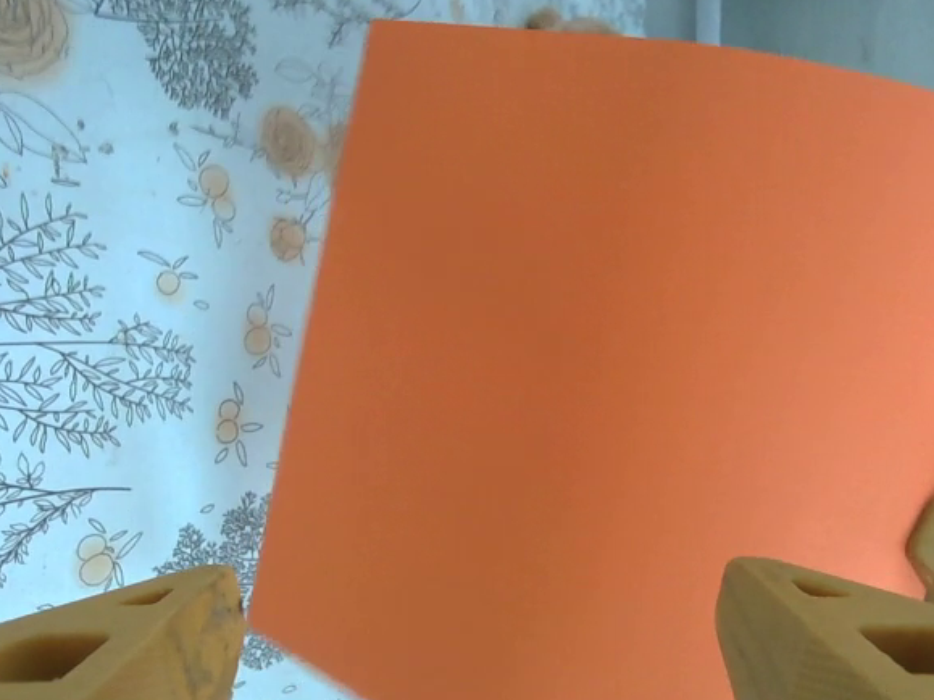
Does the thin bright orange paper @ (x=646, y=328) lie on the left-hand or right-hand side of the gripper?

right

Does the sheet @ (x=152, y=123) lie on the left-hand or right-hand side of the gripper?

left

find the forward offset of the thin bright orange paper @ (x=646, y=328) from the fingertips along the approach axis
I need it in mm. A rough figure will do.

71 millimeters

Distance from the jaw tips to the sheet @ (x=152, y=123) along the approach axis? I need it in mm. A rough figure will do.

151 millimeters

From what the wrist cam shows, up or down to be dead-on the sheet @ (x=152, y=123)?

up

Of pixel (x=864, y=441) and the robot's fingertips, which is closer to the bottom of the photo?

the robot's fingertips

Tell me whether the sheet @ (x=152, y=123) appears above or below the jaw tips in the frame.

above

